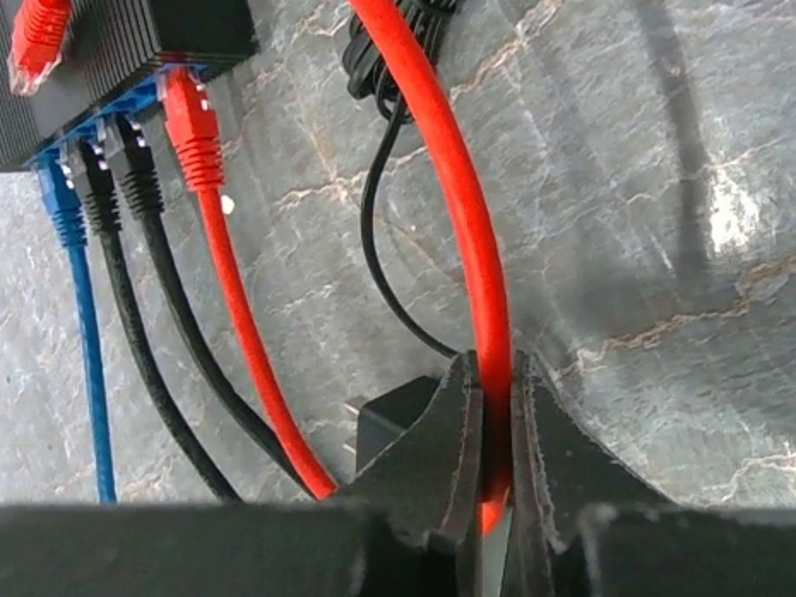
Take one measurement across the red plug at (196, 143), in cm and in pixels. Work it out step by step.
True size: about 3.4 cm
Edges: (178, 69), (209, 192)
Size in the image = sqrt((209 - 178)^2 + (192 - 69)^2) = 127 px
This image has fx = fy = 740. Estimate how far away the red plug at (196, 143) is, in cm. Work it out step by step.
Distance = focal length * true size / size in the image = 740 * 3.4 / 127 = 19.8 cm
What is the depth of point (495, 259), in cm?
11.9
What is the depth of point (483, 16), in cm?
16.2
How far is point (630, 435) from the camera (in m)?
0.165
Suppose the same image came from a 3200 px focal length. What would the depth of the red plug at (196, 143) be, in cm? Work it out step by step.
Distance = focal length * true size / size in the image = 3200 * 3.4 / 127 = 85.7 cm
